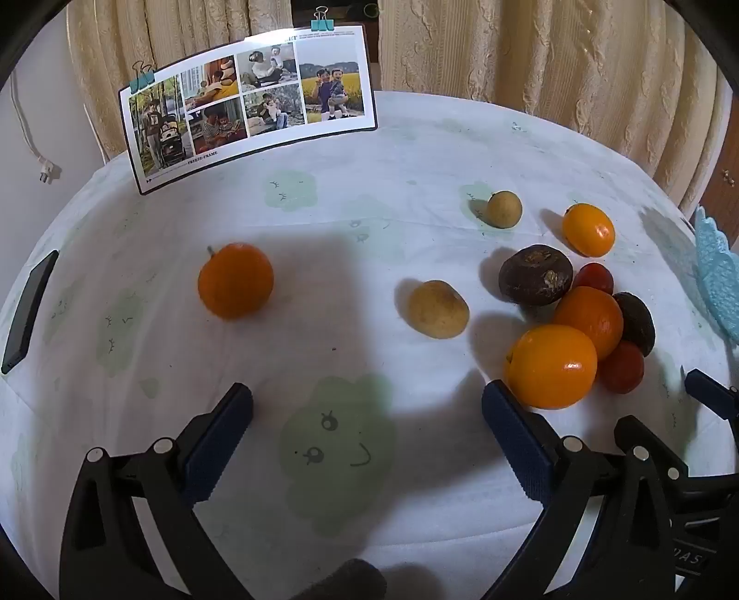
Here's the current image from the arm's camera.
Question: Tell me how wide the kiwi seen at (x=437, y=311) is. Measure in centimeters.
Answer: 2.9 cm.

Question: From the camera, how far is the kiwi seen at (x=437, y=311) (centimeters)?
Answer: 12.0 cm.

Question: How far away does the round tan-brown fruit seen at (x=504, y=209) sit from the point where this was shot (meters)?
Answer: 0.164 m.

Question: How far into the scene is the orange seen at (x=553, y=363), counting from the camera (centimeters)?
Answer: 8.7 cm.

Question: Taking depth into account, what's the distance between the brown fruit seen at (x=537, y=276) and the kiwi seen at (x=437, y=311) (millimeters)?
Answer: 55 mm.

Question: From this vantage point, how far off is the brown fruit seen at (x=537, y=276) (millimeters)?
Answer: 120 mm.

